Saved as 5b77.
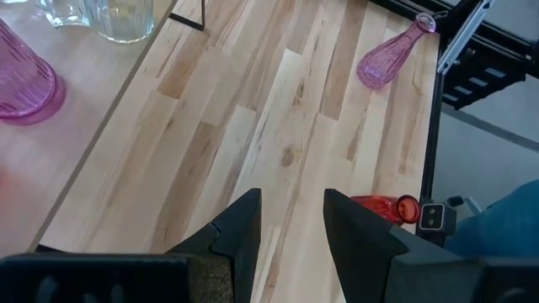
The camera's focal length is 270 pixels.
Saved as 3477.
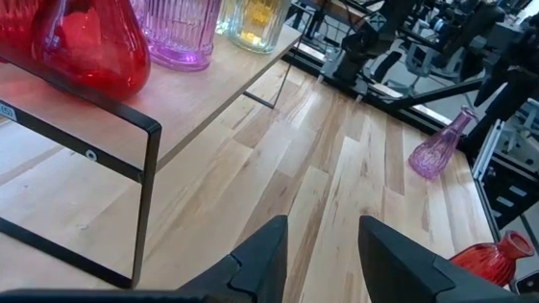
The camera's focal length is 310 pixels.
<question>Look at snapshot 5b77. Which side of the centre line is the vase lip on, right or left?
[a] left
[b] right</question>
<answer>[b]</answer>
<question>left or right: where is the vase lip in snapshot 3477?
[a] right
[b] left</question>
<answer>[a]</answer>
